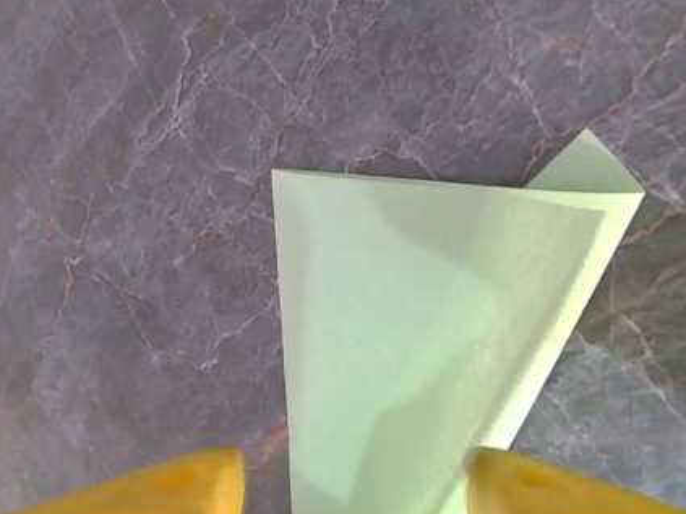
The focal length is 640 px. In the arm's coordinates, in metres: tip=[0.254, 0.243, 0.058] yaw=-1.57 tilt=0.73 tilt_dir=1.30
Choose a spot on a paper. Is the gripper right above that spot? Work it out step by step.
Paper: at (433, 297)
Where the gripper would land: (493, 377)
Error right in the picture ≈ -0.014 m
Error up in the picture ≈ 0.013 m
Picture right, in the arm's axes = (cos(yaw), sin(yaw)) = (cos(-1.57), sin(-1.57)) = (0.001, -1.000)
Picture up, in the arm's axes = (-sin(yaw), cos(yaw)) = (1.000, 0.001)
Move = error right * picture right + error up * picture up = -0.014 * (0.001, -1.000) + 0.013 * (1.000, 0.001) = (0.013, 0.014) m
Target = tip + move = (0.254, 0.243) + (0.013, 0.014) = (0.267, 0.257) m
Length of the move = sqrt(0.013^2 + 0.014^2) = 0.019 m
Lined up (within 0.02 m)? 0.019 < 0.02, so yes
